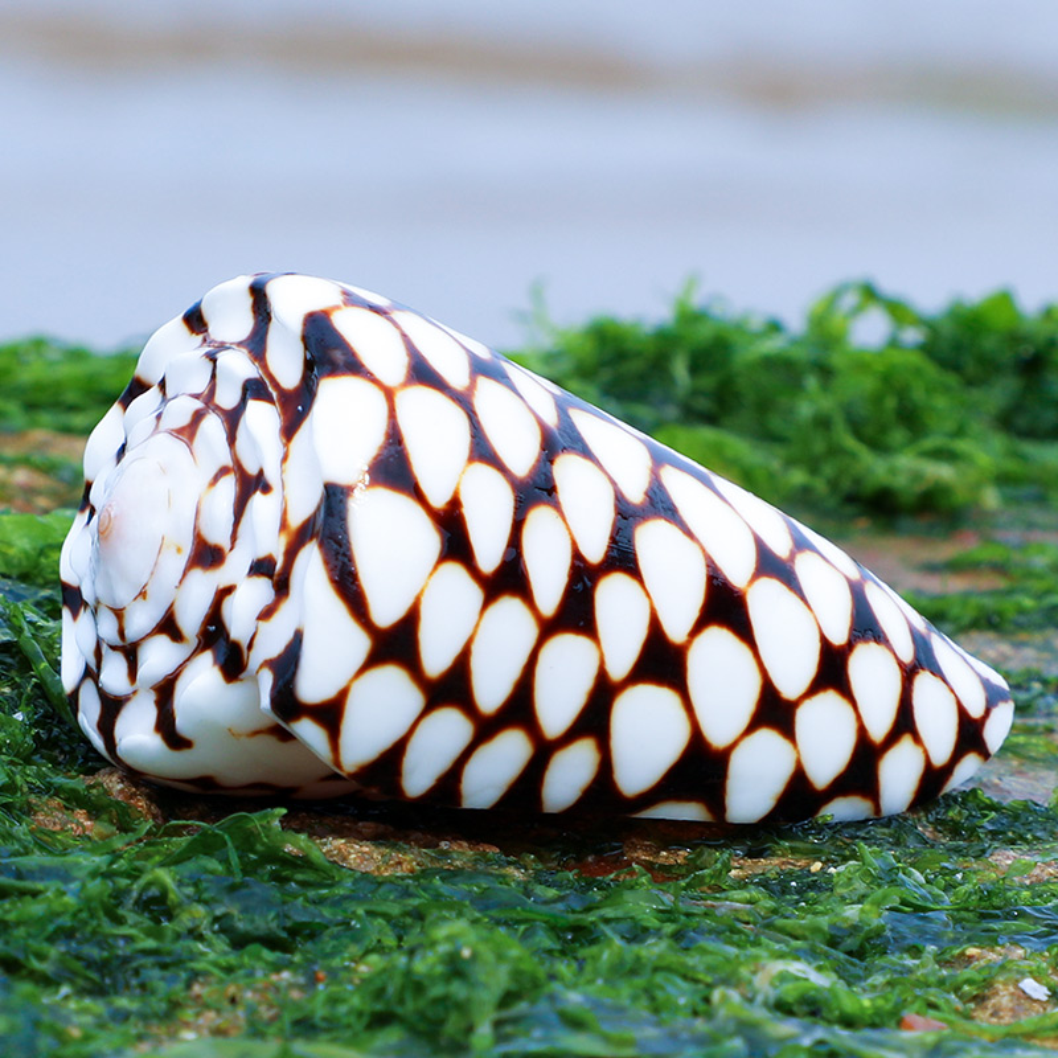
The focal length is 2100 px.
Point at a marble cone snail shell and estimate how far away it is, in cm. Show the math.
Pixel: (472, 593)
Edges: (89, 487), (1001, 738)
Apparent span = √((1001 − 89)² + (738 − 487)²) = 946 px
Physical span ≈ 6.5 cm
Depth = focal length × physical span ÷ apparent span = 2100 × 6.5 ÷ 946 = 14.4 cm
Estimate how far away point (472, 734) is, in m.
0.141
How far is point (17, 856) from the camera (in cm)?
13.6
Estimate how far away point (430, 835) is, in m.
0.150
